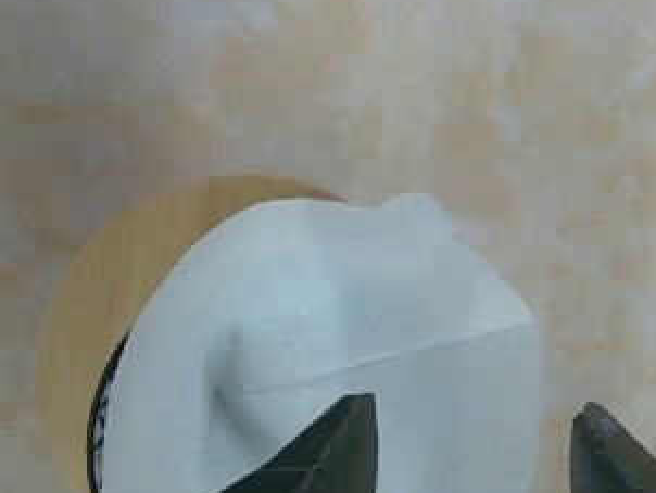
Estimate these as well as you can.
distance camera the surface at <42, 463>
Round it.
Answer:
0.38 meters
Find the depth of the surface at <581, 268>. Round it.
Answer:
0.44 meters
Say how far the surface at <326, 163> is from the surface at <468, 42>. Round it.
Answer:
0.09 meters
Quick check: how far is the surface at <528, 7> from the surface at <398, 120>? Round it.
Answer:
0.09 meters
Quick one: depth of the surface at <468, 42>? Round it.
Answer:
0.42 meters
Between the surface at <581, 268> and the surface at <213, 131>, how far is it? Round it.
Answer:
0.20 meters
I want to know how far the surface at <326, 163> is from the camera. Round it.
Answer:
0.41 meters
